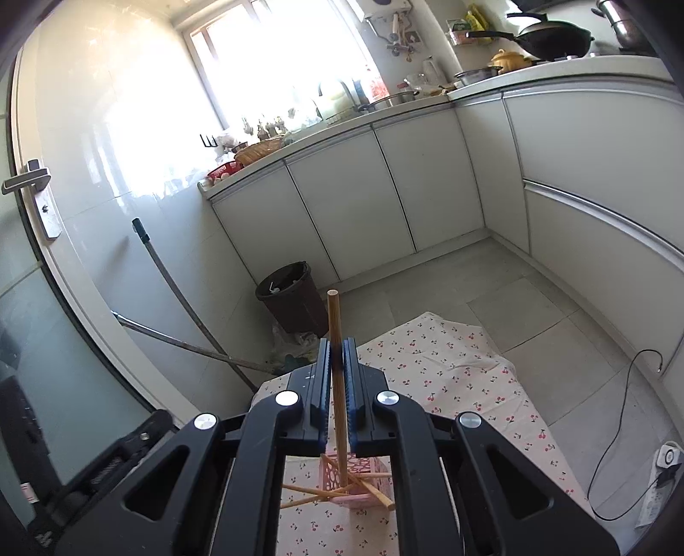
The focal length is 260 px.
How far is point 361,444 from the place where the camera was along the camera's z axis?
0.217ft

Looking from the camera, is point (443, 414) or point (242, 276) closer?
point (443, 414)

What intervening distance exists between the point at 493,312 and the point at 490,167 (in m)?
0.59

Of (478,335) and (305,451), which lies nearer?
(305,451)

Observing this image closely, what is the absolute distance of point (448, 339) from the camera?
0.51m

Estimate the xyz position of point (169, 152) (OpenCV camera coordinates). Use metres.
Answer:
(-0.714, -0.554, 0.851)

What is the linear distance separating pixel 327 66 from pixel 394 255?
128.5 cm

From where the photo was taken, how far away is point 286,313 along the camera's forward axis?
3.471 feet

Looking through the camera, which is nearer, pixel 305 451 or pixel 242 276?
pixel 305 451

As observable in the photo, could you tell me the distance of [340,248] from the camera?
1.23m

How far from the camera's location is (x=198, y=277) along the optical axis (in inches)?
34.09

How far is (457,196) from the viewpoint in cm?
111.3

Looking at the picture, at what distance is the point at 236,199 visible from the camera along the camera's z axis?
1092 mm

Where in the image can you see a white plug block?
(667,458)

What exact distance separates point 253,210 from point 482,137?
1.04 m

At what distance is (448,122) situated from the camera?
0.94m

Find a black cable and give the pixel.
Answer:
(620,423)

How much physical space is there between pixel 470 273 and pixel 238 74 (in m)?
1.90

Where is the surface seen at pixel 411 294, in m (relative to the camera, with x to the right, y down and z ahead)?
(0.332, 0.051, 1.147)

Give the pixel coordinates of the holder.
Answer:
(362, 500)
